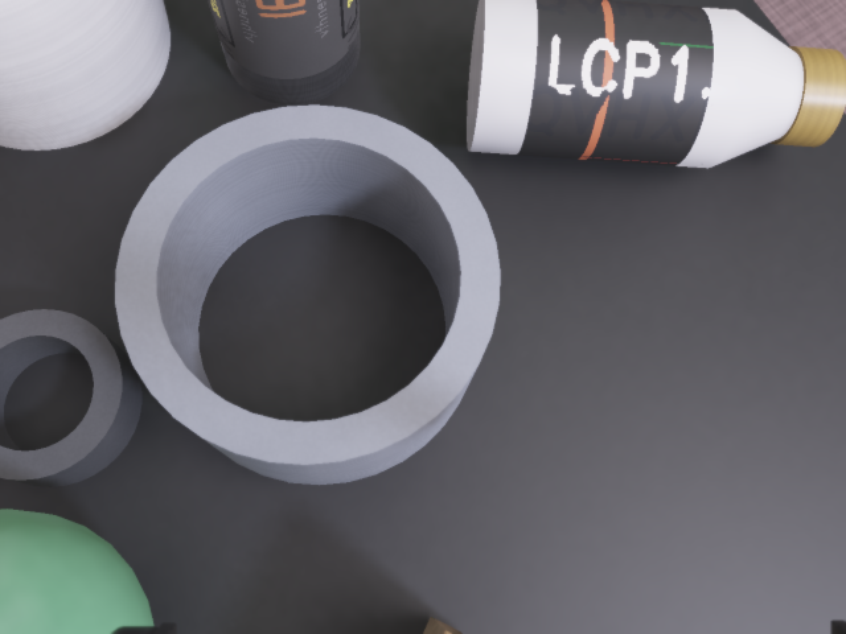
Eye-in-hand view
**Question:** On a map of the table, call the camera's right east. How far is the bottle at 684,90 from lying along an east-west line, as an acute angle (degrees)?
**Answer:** 3

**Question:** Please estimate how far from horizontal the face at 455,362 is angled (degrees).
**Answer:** 0

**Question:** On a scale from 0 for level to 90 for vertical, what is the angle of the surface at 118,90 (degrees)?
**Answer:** 86

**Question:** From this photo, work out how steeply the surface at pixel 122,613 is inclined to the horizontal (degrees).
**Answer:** 74

